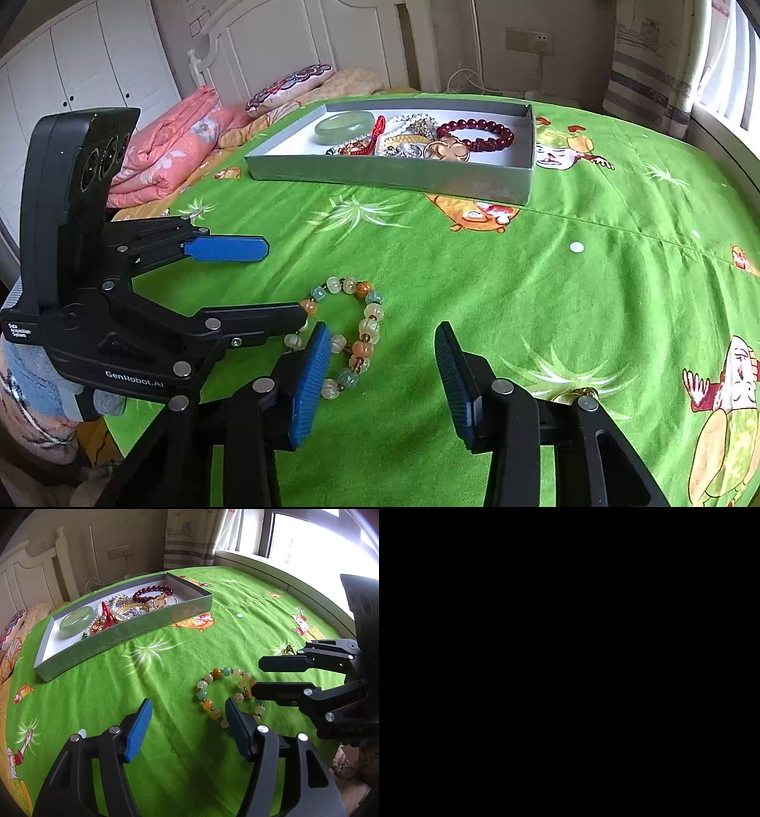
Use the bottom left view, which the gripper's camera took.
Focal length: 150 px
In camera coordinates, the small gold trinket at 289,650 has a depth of 0.181 m.
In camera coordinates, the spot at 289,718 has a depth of 0.121 m.
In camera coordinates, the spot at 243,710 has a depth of 0.129 m.
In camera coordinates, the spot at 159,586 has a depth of 0.284 m.
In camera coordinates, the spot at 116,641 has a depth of 0.170 m.
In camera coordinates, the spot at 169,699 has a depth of 0.135 m.
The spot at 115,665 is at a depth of 0.158 m.
